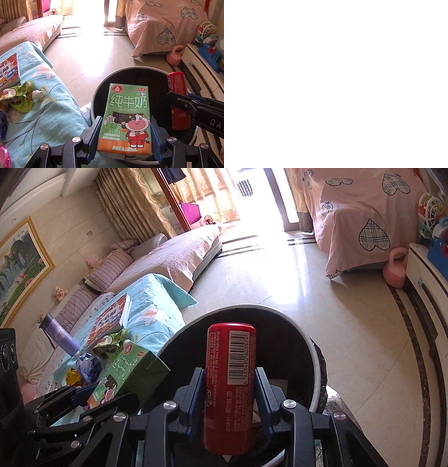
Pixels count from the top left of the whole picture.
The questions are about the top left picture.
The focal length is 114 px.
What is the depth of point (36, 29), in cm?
87.4
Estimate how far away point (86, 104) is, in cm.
78.5
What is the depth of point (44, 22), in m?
1.038
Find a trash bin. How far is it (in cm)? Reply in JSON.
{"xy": [100, 95], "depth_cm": 20.5}
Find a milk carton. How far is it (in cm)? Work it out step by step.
Position in the image: (126, 118)
Edges: (102, 119), (150, 124)
Size in pixels = √((150 - 102)² + (124 - 119)²) = 48 px
True size ≈ 4.4 cm
Distance = focal length · true size / size in pixels = 114 · 4.4 / 48 = 10.5 cm
